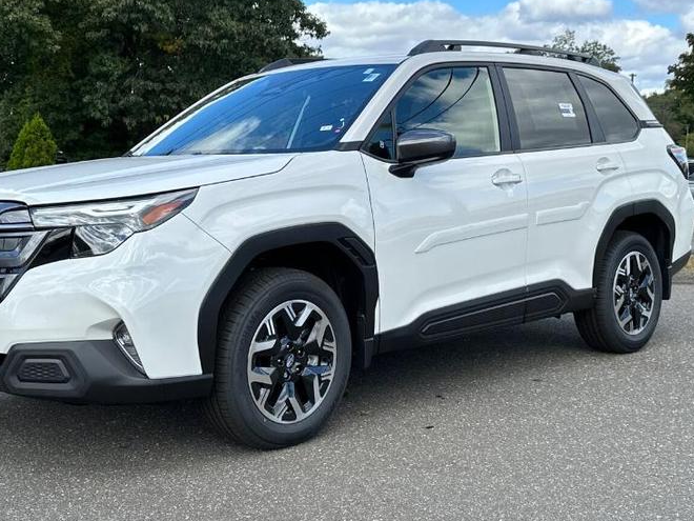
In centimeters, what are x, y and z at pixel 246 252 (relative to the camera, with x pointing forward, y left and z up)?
(380, 41, 3)

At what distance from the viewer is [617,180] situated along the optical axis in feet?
19.0

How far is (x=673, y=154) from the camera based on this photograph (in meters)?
6.34

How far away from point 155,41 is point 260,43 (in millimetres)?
4738

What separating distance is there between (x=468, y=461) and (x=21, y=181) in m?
2.24

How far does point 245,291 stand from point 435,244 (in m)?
1.11

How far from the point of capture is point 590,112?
5.87 meters

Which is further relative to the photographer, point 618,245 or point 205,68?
point 205,68

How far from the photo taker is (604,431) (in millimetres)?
4413

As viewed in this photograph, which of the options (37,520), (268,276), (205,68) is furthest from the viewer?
(205,68)

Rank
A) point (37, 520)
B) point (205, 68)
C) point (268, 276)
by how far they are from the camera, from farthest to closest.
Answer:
point (205, 68), point (268, 276), point (37, 520)

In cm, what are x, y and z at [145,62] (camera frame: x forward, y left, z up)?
(3586, 795, 780)

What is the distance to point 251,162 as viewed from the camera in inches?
158

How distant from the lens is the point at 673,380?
539 cm

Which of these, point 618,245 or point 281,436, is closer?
point 281,436

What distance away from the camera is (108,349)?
3510 mm

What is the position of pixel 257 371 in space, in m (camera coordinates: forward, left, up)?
(3.93, 0.38, -0.47)

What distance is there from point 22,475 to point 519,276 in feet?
9.08

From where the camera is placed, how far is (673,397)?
5.02 meters

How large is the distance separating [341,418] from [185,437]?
2.56 ft

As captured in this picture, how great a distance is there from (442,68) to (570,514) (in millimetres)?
2487

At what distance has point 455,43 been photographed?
5147 millimetres

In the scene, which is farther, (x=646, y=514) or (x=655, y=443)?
(x=655, y=443)
